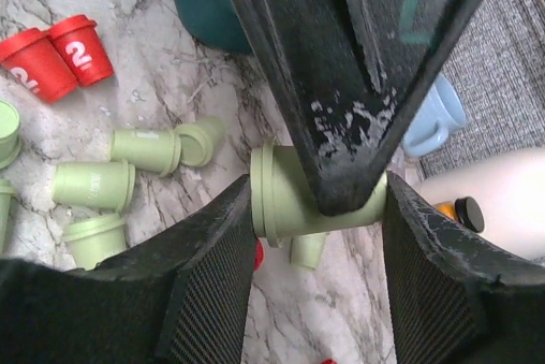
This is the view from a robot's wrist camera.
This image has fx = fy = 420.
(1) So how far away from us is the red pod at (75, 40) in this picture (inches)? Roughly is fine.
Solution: The depth is 11 inches.
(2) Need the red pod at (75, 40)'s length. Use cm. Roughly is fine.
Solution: around 4 centimeters
